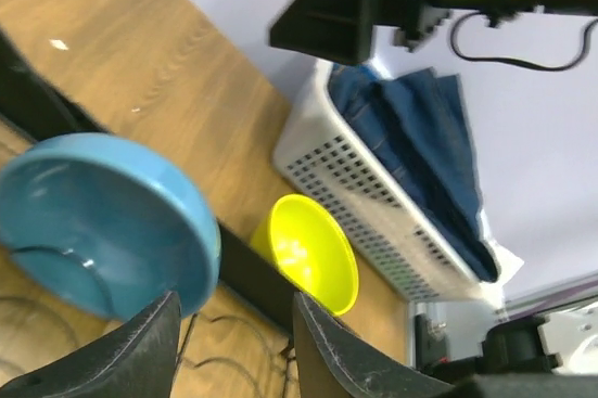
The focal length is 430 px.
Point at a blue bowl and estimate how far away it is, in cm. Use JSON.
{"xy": [104, 222], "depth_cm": 23.5}
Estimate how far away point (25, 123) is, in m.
0.239
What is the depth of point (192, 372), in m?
0.297
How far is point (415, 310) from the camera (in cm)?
56.5
